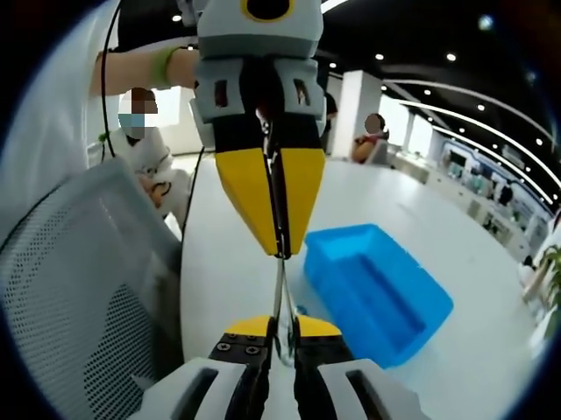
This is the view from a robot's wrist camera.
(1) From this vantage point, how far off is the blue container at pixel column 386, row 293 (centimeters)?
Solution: Approx. 20.5 centimeters.
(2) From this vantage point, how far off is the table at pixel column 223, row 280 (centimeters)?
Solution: Approx. 20.6 centimeters.
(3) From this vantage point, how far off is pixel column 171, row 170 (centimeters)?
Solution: Approx. 86.8 centimeters.
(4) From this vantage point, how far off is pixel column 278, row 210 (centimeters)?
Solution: Approx. 8.6 centimeters.
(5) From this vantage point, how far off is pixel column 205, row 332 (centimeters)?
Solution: Approx. 14.5 centimeters.
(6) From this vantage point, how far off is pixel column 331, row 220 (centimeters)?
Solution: Approx. 35.7 centimeters.
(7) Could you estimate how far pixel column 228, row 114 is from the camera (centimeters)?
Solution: Approx. 8.2 centimeters.
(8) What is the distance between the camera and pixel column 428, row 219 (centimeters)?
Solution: Approx. 44.5 centimeters.
